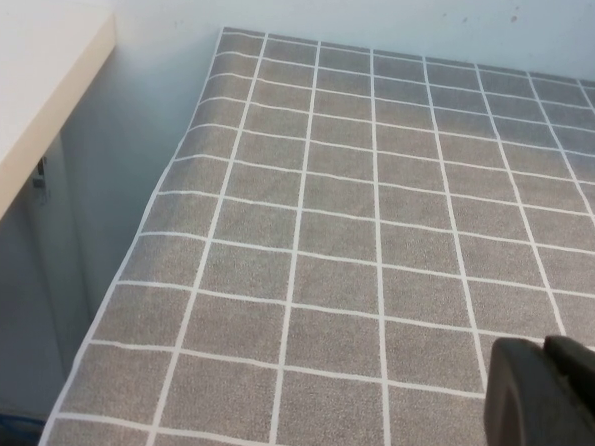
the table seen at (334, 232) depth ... 35.6 cm
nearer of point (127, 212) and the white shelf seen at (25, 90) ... the white shelf seen at (25, 90)
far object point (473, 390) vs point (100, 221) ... point (100, 221)
